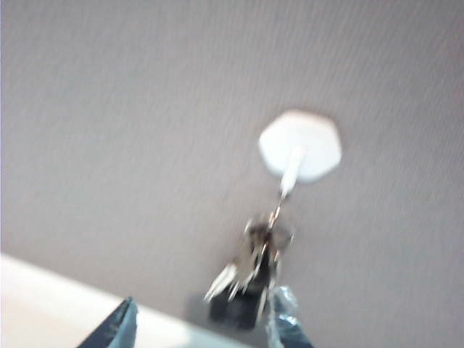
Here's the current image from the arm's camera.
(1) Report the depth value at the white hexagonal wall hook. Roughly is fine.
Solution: 0.13 m
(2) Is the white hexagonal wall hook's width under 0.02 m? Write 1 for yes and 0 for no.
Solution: 0
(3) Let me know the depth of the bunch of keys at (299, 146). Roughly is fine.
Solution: 0.13 m
